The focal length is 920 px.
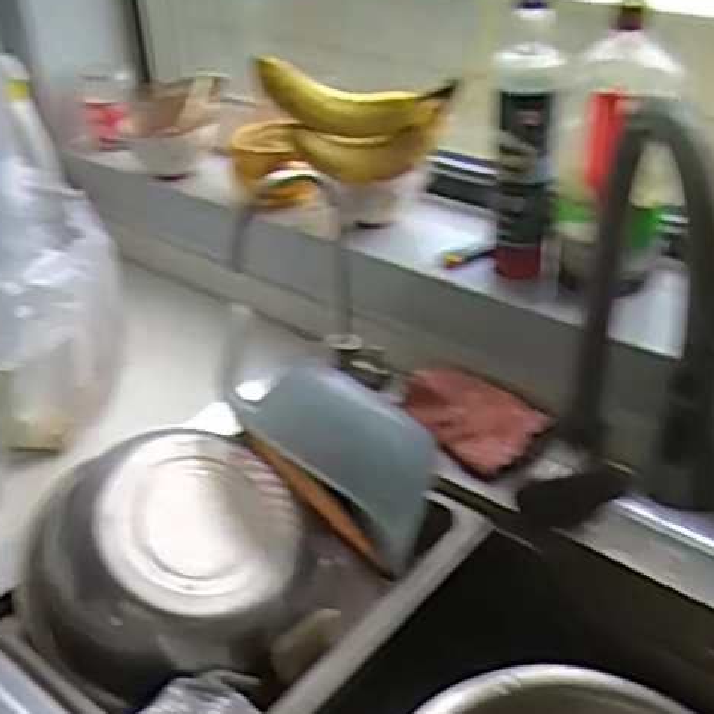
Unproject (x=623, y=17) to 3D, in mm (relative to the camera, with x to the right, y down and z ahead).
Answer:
(226, -287, 776)

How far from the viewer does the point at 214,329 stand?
103.1 cm

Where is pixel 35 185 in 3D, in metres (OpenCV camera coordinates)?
(-0.318, -0.170, 0.907)

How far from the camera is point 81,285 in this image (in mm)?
852

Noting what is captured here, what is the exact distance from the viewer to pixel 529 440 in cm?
83.4

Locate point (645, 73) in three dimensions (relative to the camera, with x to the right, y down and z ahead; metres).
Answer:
(0.246, -0.242, 0.783)

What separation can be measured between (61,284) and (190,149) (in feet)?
1.08

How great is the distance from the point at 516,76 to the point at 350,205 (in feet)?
0.76

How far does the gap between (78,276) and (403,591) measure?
16.27 inches

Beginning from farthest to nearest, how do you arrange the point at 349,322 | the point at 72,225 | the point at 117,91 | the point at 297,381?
1. the point at 117,91
2. the point at 349,322
3. the point at 72,225
4. the point at 297,381

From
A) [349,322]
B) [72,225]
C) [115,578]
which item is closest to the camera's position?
[115,578]

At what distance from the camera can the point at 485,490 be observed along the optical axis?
828mm

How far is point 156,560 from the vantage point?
2.317 ft

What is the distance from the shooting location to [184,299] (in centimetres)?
112.7

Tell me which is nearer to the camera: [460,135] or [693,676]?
[693,676]

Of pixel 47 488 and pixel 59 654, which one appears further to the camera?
pixel 47 488

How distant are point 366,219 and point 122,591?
48.6cm

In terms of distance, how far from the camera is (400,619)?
74.0 cm

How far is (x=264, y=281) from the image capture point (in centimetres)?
106.8

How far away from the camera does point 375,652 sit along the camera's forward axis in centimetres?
71.9

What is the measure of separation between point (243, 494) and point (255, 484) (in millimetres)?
16

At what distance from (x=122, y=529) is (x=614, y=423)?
1.303 ft
